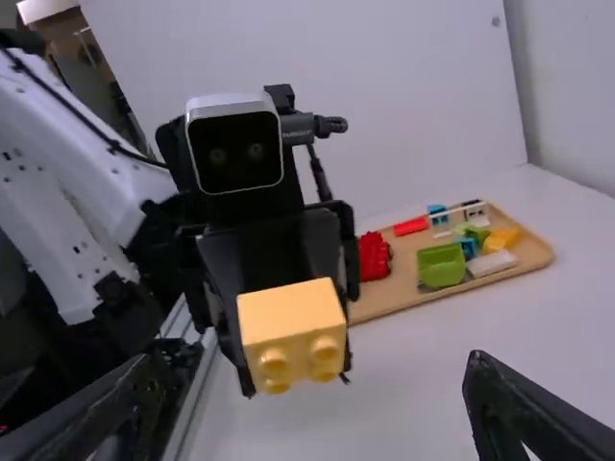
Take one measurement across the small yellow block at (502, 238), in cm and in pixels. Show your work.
True span ≈ 5.8 cm
Opposite edges: (483, 244), (519, 234)
Span in the image = √((519 − 483)² + (244 − 234)²) = 37 px
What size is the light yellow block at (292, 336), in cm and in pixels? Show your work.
True span ≈ 3.2 cm
Opposite edges: (244, 347), (346, 326)
Span in the image = √((346 − 244)² + (347 − 326)²) = 104 px
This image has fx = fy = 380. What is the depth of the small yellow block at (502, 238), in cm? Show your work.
Depth = focal length × true span ÷ span in the image = 380 × 5.8 ÷ 37 = 59.6 cm
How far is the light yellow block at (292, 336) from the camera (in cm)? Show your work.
Depth = focal length × true span ÷ span in the image = 380 × 3.2 ÷ 104 = 11.7 cm
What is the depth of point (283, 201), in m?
0.206
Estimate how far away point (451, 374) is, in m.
0.409
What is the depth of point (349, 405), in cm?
41.8
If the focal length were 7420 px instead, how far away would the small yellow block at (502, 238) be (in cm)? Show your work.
Depth = focal length × true span ÷ span in the image = 7420 × 5.8 ÷ 37 = 1163.1 cm
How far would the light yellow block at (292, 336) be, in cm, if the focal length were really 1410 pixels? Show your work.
Depth = focal length × true span ÷ span in the image = 1410 × 3.2 ÷ 104 = 43.4 cm
